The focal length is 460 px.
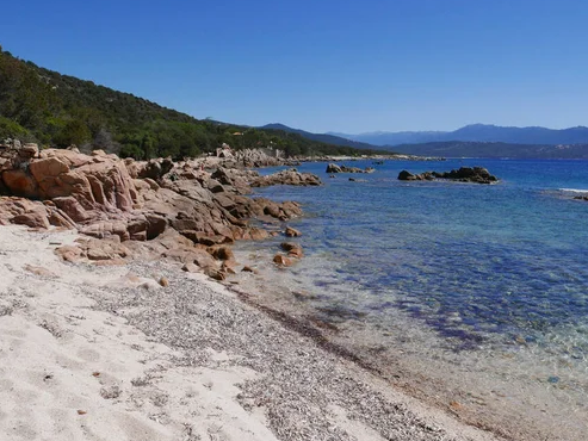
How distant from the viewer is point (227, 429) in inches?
239

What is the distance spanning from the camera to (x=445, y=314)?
13.5 metres

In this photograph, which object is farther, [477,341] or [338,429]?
[477,341]

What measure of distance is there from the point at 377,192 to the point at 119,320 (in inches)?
1848

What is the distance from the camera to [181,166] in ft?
199

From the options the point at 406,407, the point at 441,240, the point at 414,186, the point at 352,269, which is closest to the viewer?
the point at 406,407

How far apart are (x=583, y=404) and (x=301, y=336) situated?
20.0 feet

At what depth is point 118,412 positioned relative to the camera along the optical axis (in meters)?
6.00

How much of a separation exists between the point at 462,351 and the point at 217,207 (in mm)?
19720

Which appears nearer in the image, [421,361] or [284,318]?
[421,361]

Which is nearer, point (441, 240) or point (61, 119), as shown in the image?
point (441, 240)

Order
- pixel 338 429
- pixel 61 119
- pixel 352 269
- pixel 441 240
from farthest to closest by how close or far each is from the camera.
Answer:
1. pixel 61 119
2. pixel 441 240
3. pixel 352 269
4. pixel 338 429

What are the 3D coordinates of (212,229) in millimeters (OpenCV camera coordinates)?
(-4139, 460, 24040)

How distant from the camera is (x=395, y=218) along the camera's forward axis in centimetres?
3309

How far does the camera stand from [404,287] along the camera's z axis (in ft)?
52.4

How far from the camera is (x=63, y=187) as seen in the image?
18.8 meters

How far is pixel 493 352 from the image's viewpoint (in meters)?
11.0

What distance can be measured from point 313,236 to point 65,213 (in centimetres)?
1237

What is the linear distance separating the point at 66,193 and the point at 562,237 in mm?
25326

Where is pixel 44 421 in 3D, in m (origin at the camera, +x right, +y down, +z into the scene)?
(-2.89, 2.33, 5.53)

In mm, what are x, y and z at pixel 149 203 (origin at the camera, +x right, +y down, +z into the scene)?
(-6884, -827, 22577)

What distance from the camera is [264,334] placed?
11.0 m

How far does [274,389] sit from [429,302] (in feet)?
26.8
